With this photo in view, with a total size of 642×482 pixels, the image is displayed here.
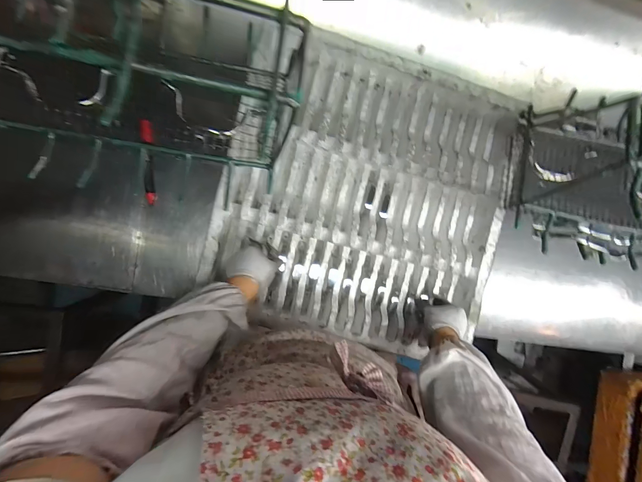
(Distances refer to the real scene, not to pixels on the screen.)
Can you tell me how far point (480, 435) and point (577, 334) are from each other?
56.6 cm

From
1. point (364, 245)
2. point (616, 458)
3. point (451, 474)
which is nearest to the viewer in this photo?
point (451, 474)

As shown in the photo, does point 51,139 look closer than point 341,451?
No

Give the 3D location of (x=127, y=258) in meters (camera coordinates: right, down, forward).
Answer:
(-0.374, 0.034, 0.614)

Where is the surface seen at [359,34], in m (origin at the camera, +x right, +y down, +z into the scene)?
(0.084, -0.444, 0.681)

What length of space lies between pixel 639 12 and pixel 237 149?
3.289 ft

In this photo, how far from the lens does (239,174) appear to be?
573mm

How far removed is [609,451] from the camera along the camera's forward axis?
2.380 ft

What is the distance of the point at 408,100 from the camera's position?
632 mm

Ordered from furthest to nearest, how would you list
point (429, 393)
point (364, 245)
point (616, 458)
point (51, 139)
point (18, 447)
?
point (616, 458) > point (364, 245) > point (429, 393) > point (51, 139) > point (18, 447)

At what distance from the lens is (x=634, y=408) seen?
69.2cm

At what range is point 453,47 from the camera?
2.270 feet

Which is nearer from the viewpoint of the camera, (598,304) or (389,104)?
(389,104)

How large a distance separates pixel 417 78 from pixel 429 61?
115 millimetres

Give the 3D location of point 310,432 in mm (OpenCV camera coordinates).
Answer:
(-7, 121, 201)

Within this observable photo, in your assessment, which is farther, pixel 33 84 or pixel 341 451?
pixel 33 84

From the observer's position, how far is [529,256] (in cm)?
72.1

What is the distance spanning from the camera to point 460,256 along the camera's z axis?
61.9cm

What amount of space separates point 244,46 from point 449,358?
0.596m

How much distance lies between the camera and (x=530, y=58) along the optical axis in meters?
0.700

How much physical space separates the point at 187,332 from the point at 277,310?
0.224m

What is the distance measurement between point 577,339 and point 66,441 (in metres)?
0.951

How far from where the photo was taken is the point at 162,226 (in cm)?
62.4
